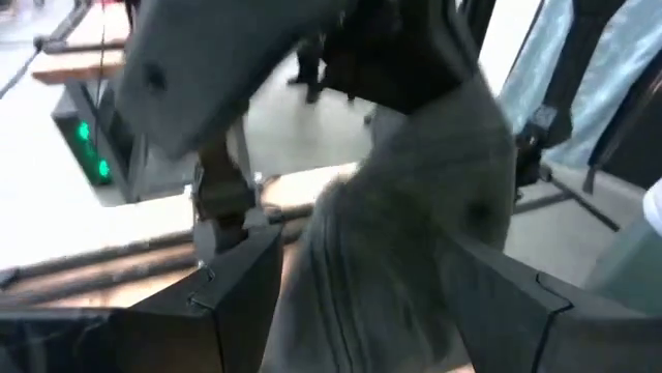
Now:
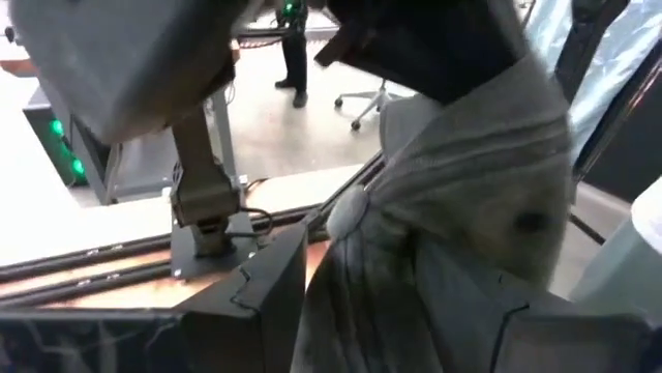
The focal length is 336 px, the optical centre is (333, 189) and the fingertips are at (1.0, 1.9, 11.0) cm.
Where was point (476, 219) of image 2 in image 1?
[434, 209]
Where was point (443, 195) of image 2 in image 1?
[406, 190]
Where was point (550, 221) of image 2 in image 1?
[494, 211]
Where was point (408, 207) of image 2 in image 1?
[377, 201]
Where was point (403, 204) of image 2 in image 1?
[373, 199]
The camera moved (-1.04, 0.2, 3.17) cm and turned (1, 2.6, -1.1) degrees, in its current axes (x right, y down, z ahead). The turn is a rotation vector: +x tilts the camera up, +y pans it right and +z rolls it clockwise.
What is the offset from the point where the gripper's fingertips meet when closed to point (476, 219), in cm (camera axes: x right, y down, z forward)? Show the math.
Match in image 1: (434, 209)
Lens distortion: small
With the camera's turn undone = (434, 209) rotated by (-1, -2.6, 1.1) degrees = (417, 216)
Parallax in x = 417 − 476 = -59 px
Pixels from centre = 417 − 333 = 84 px
Depth = (focal length × move right − pixels from centre × move ahead) / parallax = (336 × (-1.04) − 84 × 3.17) / (-59) = (-349.44 − 266.28) / (-59) = -615.72 / (-59) = 10.4 cm
Right of the camera = (x − centre x) × depth / focal length = (476 − 333) × 10.4 / 336 = 4.4 cm
Down from the camera = (y − centre y) × depth / focal length = (219 − 189) × 10.4 / 336 = 0.9 cm
From the fingertips = (right, down, depth) − fingertips = (4.4, 0.9, 10.4) − (1.0, 1.9, 11.0) = (3.4, -1.0, -0.6) cm
Would the fingertips close on that exact spot? maybe
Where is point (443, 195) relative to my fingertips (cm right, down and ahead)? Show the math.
Match in image 1: (406, 190)
Lens distortion: small
With the camera's turn undone = (406, 190) rotated by (-1, -2.6, 1.1) degrees = (390, 197)
Parallax in x = 390 − 443 = -53 px
Pixels from centre = 390 − 333 = 57 px
Depth = (focal length × move right − pixels from centre × move ahead) / parallax = (336 × (-1.04) − 57 × 3.17) / (-53) = (-349.44 − 180.69) / (-53) = -530.13 / (-53) = 10.0 cm
Right of the camera = (x − centre x) × depth / focal length = (443 − 333) × 10.0 / 336 = 3.3 cm
Down from the camera = (y − centre y) × depth / focal length = (195 − 189) × 10.0 / 336 = 0.2 cm
From the fingertips = (right, down, depth) − fingertips = (3.3, 0.2, 10.0) − (1.0, 1.9, 11.0) = (2.3, -1.7, -1.0) cm
Would the fingertips close on that exact spot? no
